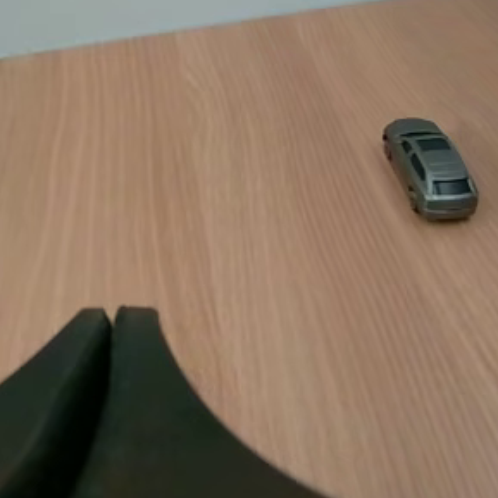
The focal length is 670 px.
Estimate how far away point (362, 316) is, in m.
0.262
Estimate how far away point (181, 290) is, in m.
0.284
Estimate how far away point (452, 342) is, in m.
0.248
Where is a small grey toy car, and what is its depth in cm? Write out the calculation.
Location: (421, 154)
Endpoints: (401, 183), (458, 155)
Apparent span = sqrt((458 - 401)**2 + (183 - 155)**2) = 64 px
Real span ~ 2.8 cm
Depth = focal length * real span / apparent span = 670 * 2.8 / 64 = 29.3 cm
